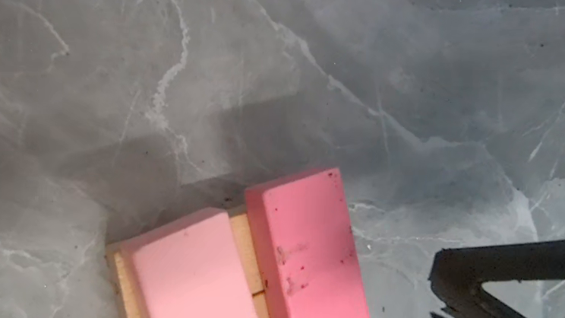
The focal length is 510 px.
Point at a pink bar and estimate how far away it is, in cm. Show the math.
Location: (299, 205)
Edges: (265, 292), (360, 271)
Size in the image = sqrt((360 - 265)^2 + (292 - 271)^2) = 97 px
True size ≈ 3.1 cm
Depth = focal length * true size / size in the image = 510 * 3.1 / 97 = 16.3 cm
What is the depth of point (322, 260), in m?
0.159
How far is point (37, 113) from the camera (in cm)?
15.2
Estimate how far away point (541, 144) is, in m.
0.246
